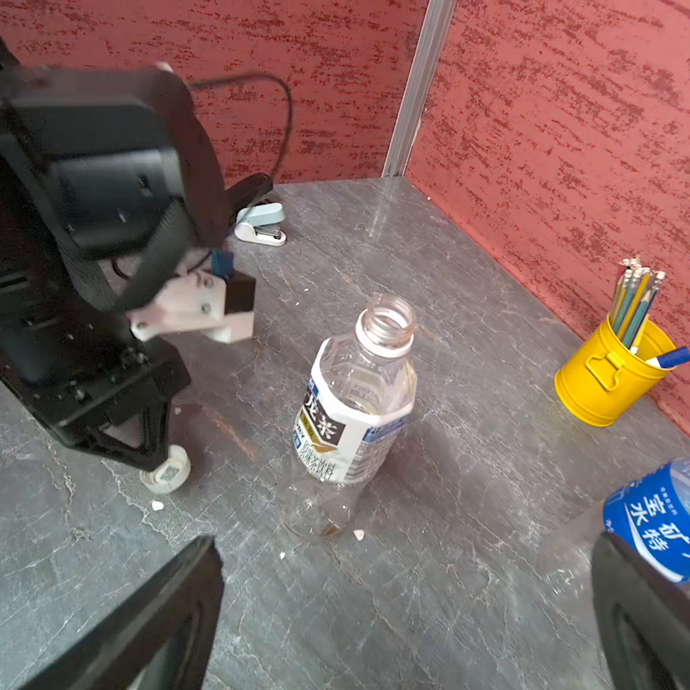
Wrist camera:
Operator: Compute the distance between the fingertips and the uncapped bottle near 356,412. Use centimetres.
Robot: 11.4
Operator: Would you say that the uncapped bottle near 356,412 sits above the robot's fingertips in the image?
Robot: yes
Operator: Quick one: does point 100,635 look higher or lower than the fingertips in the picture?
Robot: lower
